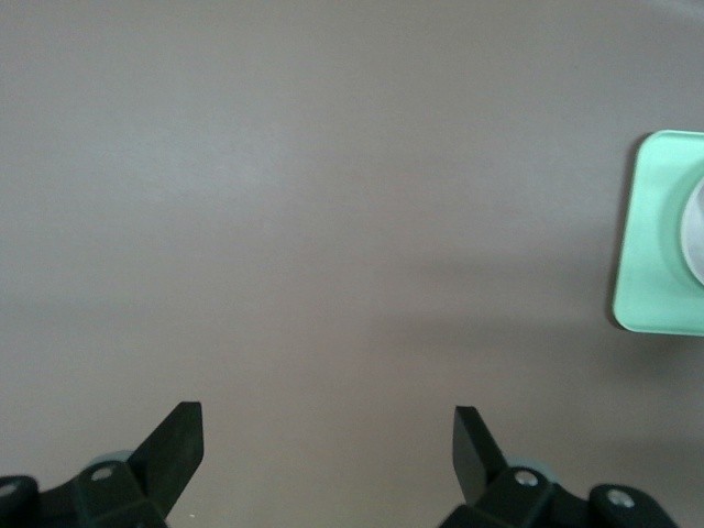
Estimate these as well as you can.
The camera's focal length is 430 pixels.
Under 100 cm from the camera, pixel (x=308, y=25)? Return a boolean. True
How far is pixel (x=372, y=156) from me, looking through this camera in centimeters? 55 cm
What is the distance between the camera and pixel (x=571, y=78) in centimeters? 54 cm
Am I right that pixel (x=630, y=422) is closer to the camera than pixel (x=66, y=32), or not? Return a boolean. False
